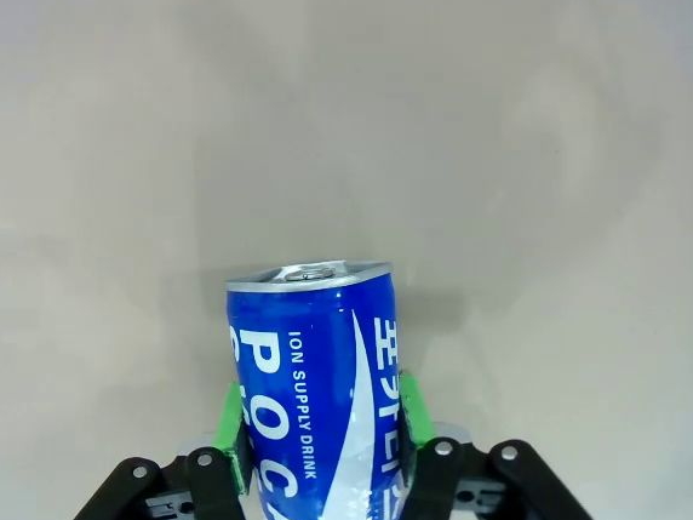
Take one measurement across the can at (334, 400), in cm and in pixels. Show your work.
Physical size ≈ 4.2 cm
Edges: (244, 406), (398, 397)
Size in the image = sqrt((398 - 244)^2 + (406 - 397)^2) = 154 px
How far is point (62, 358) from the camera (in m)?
0.18
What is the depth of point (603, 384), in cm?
16.2
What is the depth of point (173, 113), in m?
0.16
